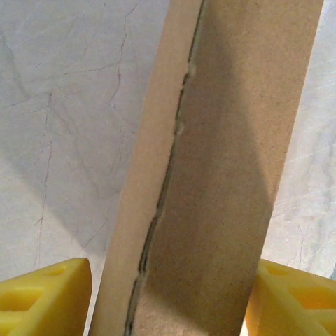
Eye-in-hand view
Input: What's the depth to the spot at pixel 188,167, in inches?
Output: ~2.7 in
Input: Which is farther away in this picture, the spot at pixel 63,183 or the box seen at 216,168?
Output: The spot at pixel 63,183
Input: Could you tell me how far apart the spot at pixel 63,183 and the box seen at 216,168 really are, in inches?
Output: ~6.7 in
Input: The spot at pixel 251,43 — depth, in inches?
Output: ~2.9 in
